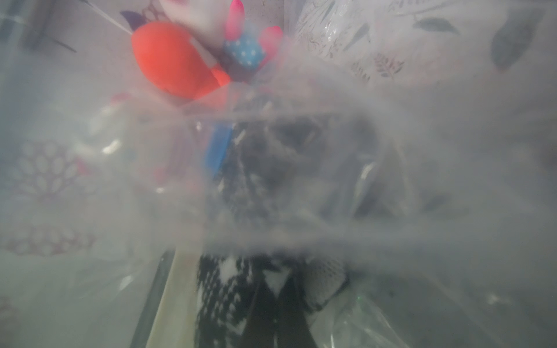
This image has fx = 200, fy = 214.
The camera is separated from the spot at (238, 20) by thirty-two centimetres.
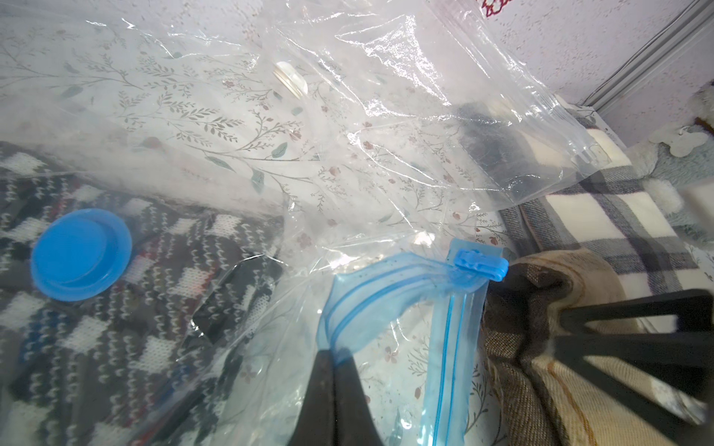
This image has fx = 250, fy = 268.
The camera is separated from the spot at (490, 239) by thirty-two centimetres.
